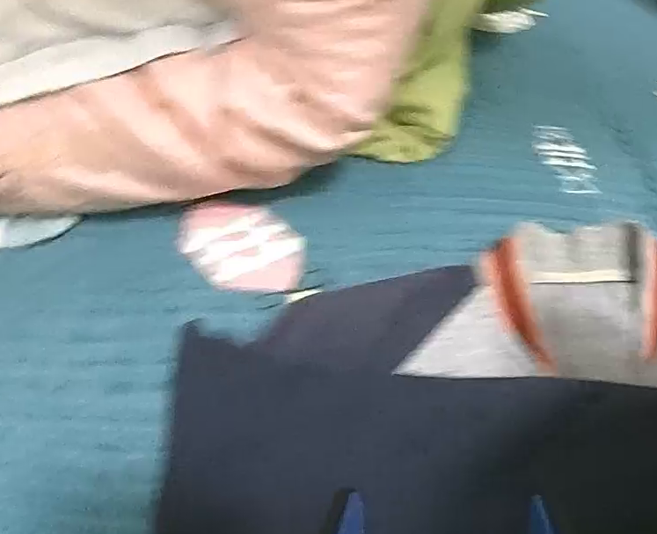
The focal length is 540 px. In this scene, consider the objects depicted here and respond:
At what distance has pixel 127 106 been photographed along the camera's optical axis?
0.34 m

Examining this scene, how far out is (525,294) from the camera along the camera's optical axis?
1.013 ft

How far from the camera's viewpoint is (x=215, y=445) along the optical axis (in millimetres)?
270

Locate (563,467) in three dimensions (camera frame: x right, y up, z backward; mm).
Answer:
(117, -99, -240)

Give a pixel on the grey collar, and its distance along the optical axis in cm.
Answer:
[578, 303], 31.5 cm

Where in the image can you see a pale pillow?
(32, 22)

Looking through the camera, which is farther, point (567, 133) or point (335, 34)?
point (567, 133)

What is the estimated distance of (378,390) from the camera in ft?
0.93

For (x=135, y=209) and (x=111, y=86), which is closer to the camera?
(x=111, y=86)

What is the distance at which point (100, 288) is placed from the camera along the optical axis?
1.179 ft

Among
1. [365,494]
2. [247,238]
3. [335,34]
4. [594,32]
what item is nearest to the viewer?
[365,494]

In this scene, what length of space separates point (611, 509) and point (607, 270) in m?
0.17

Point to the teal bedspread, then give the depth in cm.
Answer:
(6, 418), 29.7 cm

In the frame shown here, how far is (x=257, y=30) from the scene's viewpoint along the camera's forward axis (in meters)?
0.33

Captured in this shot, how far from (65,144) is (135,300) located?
0.13m

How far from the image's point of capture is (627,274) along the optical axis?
325 millimetres

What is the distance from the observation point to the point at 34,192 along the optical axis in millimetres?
369

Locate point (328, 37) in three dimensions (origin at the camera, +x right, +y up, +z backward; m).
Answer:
(-0.006, 0.141, -0.314)

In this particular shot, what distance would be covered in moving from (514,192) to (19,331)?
0.38m

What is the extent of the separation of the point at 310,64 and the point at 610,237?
0.23 meters
